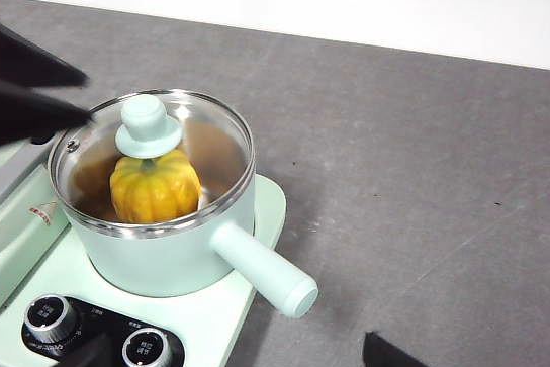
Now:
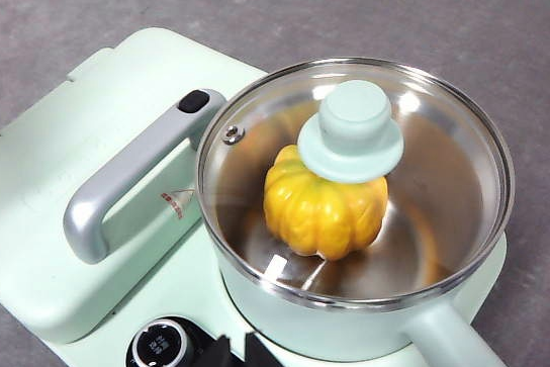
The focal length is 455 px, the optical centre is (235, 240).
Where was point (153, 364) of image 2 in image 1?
[43, 325]
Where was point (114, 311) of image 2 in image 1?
[5, 305]
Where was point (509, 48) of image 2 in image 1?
[282, 82]
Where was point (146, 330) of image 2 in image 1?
[33, 304]
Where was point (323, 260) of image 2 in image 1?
hidden
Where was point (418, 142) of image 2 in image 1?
[204, 136]
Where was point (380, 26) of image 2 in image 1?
[191, 80]
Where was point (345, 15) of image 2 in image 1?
[163, 76]
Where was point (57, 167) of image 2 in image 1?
out of view
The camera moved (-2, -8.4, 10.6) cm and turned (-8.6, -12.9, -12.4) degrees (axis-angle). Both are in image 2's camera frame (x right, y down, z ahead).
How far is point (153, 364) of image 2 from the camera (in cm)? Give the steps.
In image 1: (43, 325)
Lens distortion: small
With the camera's turn undone = (43, 325) rotated by (8.6, 12.9, 12.4) degrees = (150, 224)
Shift in y = 224 - 364 = -140 px
Pixels from centre = 224 - 240 = -16 px
Depth = (focal length * move down - pixels from centre * move ahead) / shift = (455 * (-8.4) - (-16) * 10.6) / (-140) = (-3822 - (-169.6)) / (-140) = -3652.4 / (-140) = 26.1 cm
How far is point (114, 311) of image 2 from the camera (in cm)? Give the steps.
In image 1: (5, 305)
Lens distortion: small
With the camera's turn undone = (5, 305) rotated by (8.6, 12.9, 12.4) degrees = (122, 198)
Shift in y = 198 - 311 = -113 px
Pixels from centre = 198 - 240 = -42 px
Depth = (focal length * move down - pixels from centre * move ahead) / shift = (455 * (-8.4) - (-42) * 10.6) / (-113) = (-3822 - (-445.2)) / (-113) = -3376.8 / (-113) = 29.9 cm
